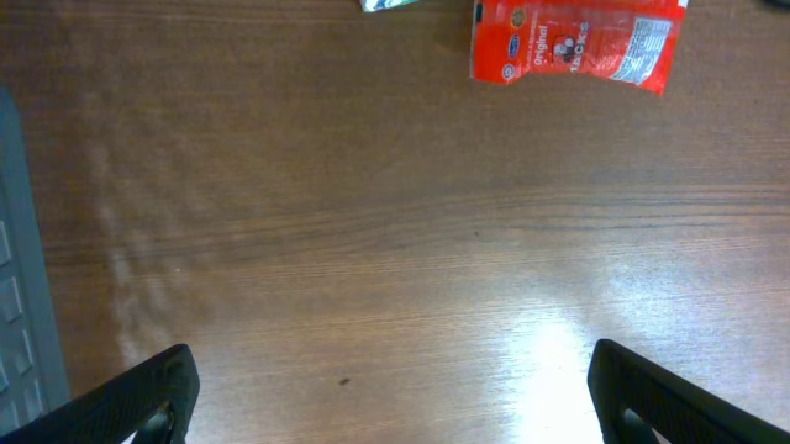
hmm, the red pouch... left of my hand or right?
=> right
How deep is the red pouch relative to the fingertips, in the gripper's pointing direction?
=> 220 mm
